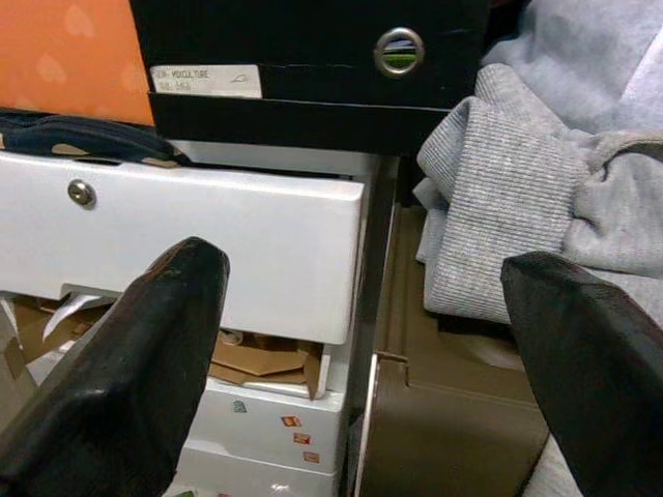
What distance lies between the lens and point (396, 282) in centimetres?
23.5

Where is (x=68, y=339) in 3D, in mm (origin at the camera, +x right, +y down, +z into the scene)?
(-302, 106, 484)

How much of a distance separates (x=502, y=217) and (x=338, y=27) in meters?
0.131

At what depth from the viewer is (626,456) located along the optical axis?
0.205 ft

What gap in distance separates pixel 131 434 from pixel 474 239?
15.3 centimetres

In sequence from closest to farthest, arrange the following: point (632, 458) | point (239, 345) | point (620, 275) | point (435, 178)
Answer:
point (632, 458), point (620, 275), point (435, 178), point (239, 345)

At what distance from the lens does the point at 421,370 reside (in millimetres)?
180

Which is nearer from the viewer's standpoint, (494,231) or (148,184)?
(494,231)

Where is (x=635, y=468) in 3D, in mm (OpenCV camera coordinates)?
(44, 32, 61)

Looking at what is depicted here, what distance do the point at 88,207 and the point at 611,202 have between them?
337 millimetres

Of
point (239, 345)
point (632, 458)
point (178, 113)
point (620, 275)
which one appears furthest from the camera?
point (239, 345)

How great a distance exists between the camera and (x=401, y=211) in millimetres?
299

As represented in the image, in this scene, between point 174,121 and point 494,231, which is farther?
point 174,121

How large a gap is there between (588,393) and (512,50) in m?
0.231

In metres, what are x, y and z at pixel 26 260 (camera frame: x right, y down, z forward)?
(-0.276, 0.012, 0.380)

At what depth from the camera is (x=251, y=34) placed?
0.231 m

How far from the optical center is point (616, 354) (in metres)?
0.064

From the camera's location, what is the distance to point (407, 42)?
21.5 cm

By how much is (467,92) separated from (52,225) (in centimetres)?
33.2

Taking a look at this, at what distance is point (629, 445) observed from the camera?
0.062m

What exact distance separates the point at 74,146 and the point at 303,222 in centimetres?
17.8

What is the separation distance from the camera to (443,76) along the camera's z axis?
0.719 feet

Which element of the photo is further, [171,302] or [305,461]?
[305,461]
